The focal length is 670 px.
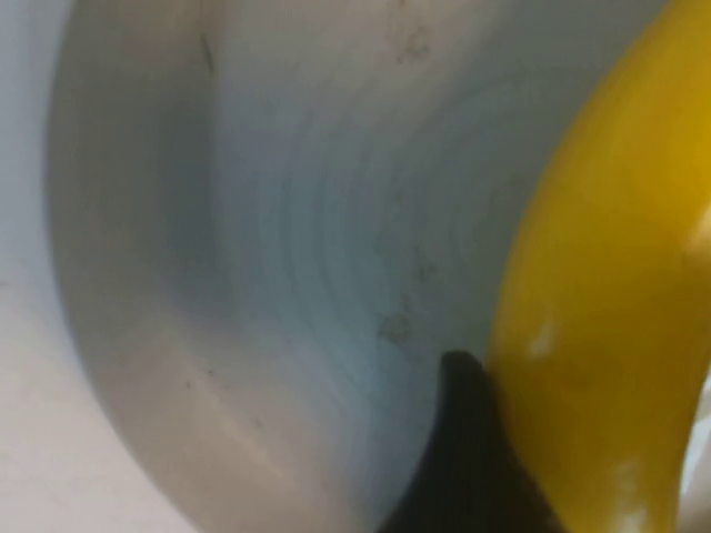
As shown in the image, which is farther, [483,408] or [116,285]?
[116,285]

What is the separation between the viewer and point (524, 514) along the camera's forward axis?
0.07m

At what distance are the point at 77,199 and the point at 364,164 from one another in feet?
0.20

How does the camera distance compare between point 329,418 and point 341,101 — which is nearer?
point 341,101

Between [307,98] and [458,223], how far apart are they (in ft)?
0.14

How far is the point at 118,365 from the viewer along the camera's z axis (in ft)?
0.51

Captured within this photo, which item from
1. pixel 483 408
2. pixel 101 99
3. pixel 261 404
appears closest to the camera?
pixel 483 408

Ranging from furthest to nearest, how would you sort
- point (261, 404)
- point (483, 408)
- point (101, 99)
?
point (261, 404) > point (101, 99) > point (483, 408)

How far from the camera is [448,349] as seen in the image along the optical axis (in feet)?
0.50

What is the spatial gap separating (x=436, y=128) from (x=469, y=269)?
1.24 inches

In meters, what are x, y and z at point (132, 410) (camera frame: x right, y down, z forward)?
(-0.052, 0.030, 0.159)

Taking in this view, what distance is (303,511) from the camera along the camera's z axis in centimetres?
16.7

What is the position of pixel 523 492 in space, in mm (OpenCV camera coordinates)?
(18, 23, 73)

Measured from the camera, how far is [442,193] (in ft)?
0.47

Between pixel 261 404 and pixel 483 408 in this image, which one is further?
pixel 261 404

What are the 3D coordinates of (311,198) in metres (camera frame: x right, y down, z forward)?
(-0.009, -0.018, 0.146)

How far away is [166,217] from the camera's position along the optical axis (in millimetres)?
148

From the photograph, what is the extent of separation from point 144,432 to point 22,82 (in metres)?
0.08

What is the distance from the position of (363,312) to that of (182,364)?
0.145 ft

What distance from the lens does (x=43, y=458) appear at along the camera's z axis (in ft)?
0.57

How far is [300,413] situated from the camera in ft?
0.53

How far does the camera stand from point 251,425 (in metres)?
0.16
